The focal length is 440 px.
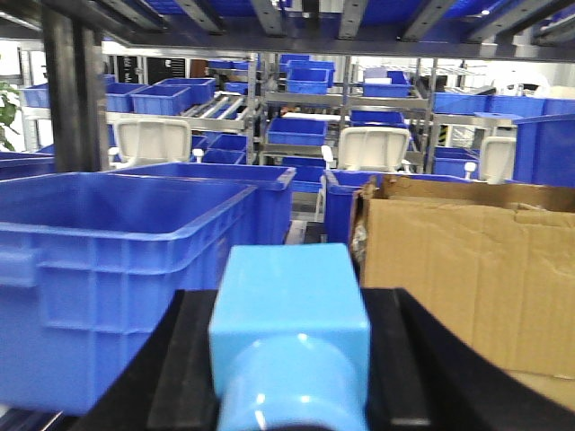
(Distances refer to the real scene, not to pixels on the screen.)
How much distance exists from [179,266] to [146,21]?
0.773 metres

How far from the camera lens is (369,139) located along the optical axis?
7.715 ft

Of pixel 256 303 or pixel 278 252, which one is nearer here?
pixel 256 303

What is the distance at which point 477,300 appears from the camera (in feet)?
1.271

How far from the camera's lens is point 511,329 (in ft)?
1.255

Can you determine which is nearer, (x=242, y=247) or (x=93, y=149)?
(x=242, y=247)

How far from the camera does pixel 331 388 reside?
7.5cm

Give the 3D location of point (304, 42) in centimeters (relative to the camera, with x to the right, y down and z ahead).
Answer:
(4.1, -35.6, 100.1)

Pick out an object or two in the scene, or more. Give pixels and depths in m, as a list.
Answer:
- cardboard box [476,270]: 0.383 m
- blue block [118,260]: 0.317 m

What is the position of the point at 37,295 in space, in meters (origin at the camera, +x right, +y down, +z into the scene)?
(-0.182, 0.069, 0.330)

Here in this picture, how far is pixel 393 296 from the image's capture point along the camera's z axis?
0.106m

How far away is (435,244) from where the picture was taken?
390 millimetres

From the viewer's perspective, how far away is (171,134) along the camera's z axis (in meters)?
2.347

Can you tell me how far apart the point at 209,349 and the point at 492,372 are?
51 millimetres

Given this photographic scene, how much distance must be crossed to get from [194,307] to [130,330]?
0.848 feet

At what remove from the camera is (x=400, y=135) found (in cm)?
233.3

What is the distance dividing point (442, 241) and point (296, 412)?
34.4 centimetres

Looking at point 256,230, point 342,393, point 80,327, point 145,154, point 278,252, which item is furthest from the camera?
point 145,154
